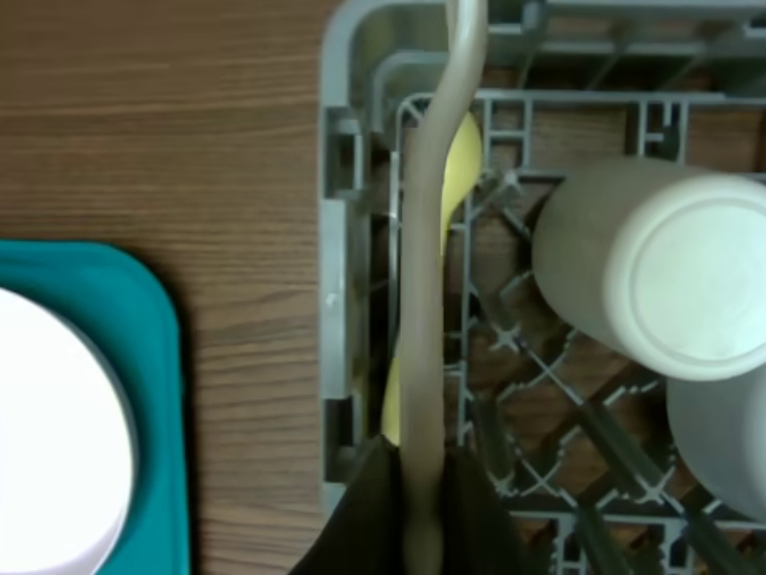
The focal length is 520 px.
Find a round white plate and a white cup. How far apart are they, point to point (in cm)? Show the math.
Round white plate: pixel (26, 454), depth ≈ 28.4 cm
White cup: pixel (674, 253), depth ≈ 13.8 cm
Gap across the image ≈ 30.4 cm
Depth gap = 28.4 − 13.8 = 14.6 cm
Distance = √(gap across the image² + depth gap²) = √(30.4² + 14.6²) = 33.7 cm
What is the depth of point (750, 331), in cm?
14.0
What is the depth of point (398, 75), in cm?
20.8
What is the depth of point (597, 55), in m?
0.197
